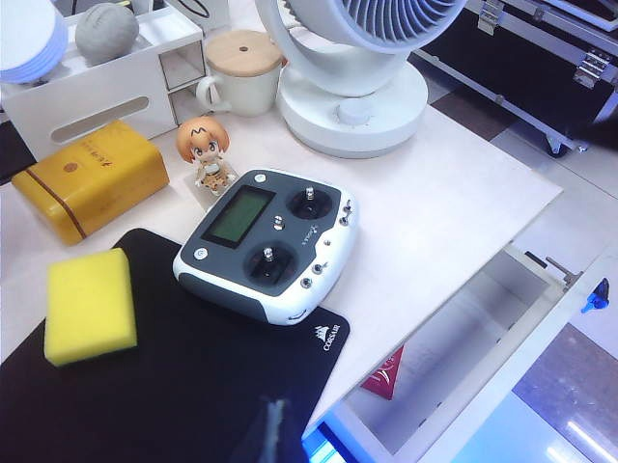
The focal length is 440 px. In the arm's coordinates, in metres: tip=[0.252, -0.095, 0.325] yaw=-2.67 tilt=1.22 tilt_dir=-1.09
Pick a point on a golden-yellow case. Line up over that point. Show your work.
Golden-yellow case: at (92, 178)
Where the gripper would land: below the image
Error right in the image ≈ -0.235 m
Error up in the image ≈ 0.310 m
Image right, in the arm's axes = (cos(yaw), sin(yaw)) = (cos(-2.67), sin(-2.67)) = (-0.891, -0.454)
Image up, in the arm's axes = (-sin(yaw), cos(yaw)) = (0.454, -0.891)
Move = error right × image right + error up × image up = -0.235 × (-0.891, -0.454) + 0.310 × (0.454, -0.891) = (0.350, -0.170) m
Goal = tip + move = (0.252, -0.095) + (0.350, -0.170) = (0.602, -0.265) m
Distance to move = √(0.350² + (-0.170)²) = 0.389 m
Lined up before moving (within 0.02 m)? 0.389 ≥ 0.02, so no
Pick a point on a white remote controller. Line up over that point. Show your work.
White remote controller: at (266, 242)
Where the gripper would land: below the image
Error right in the image ≈ -0.047 m
Error up in the image ≈ 0.242 m
Image right, in the arm's axes = (cos(yaw), sin(yaw)) = (cos(-2.67), sin(-2.67)) = (-0.891, -0.454)
Image up, in the arm's axes = (-sin(yaw), cos(yaw)) = (0.454, -0.891)
Move = error right × image right + error up × image up = -0.047 × (-0.891, -0.454) + 0.242 × (0.454, -0.891) = (0.152, -0.194) m
Goal = tip + move = (0.252, -0.095) + (0.152, -0.194) = (0.404, -0.289) m
Distance to move = √(0.152² + (-0.194)²) = 0.246 m
Lined up before moving (within 0.02 m)? 0.246 ≥ 0.02, so no
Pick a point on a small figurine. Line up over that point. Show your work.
Small figurine: at (207, 149)
Where the gripper would land: below the image
Error right in the image ≈ -0.118 m
Error up in the image ≈ 0.346 m
Image right, in the arm's axes = (cos(yaw), sin(yaw)) = (cos(-2.67), sin(-2.67)) = (-0.891, -0.454)
Image up, in the arm's axes = (-sin(yaw), cos(yaw)) = (0.454, -0.891)
Move = error right × image right + error up × image up = -0.118 × (-0.891, -0.454) + 0.346 × (0.454, -0.891) = (0.262, -0.255) m
Goal = tip + move = (0.252, -0.095) + (0.262, -0.255) = (0.514, -0.350) m
Distance to move = √(0.262² + (-0.255)²) = 0.366 m
Lined up before moving (within 0.02 m)? 0.366 ≥ 0.02, so no
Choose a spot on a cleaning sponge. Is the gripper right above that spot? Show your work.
Cleaning sponge: at (90, 303)
Where the gripper would land: below the image
Error right in the image ≈ -0.203 m
Error up in the image ≈ 0.179 m
Image right, in the arm's axes = (cos(yaw), sin(yaw)) = (cos(-2.67), sin(-2.67)) = (-0.891, -0.454)
Image up, in the arm's axes = (-sin(yaw), cos(yaw)) = (0.454, -0.891)
Move = error right × image right + error up × image up = -0.203 × (-0.891, -0.454) + 0.179 × (0.454, -0.891) = (0.262, -0.067) m
Goal = tip + move = (0.252, -0.095) + (0.262, -0.067) = (0.514, -0.162) m
Distance to move = √(0.262² + (-0.067)²) = 0.270 m
Lined up (within 0.02 m)? 0.270 ≥ 0.02, so no
